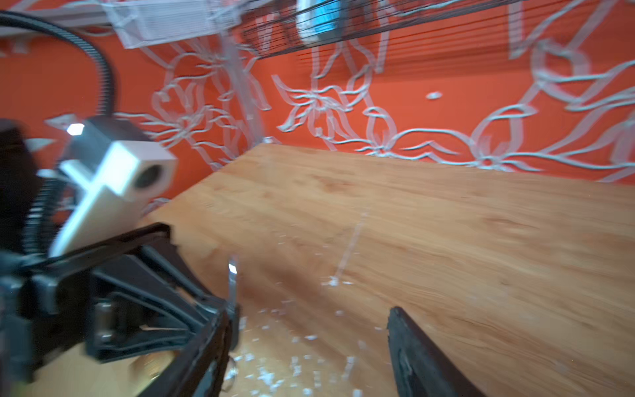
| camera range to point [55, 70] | 19.0 inches |
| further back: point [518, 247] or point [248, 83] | point [248, 83] |
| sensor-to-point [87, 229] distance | 5.7 inches |
